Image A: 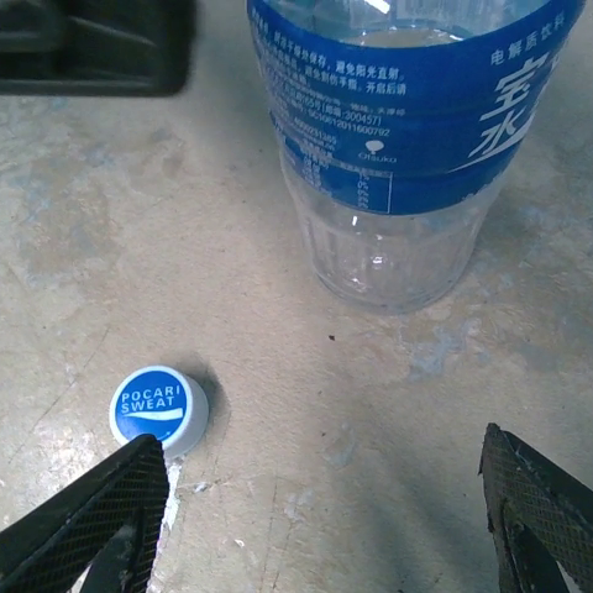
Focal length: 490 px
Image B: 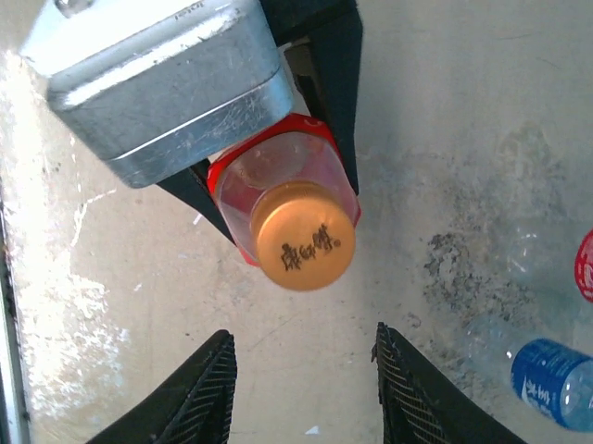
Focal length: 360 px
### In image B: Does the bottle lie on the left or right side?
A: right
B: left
A

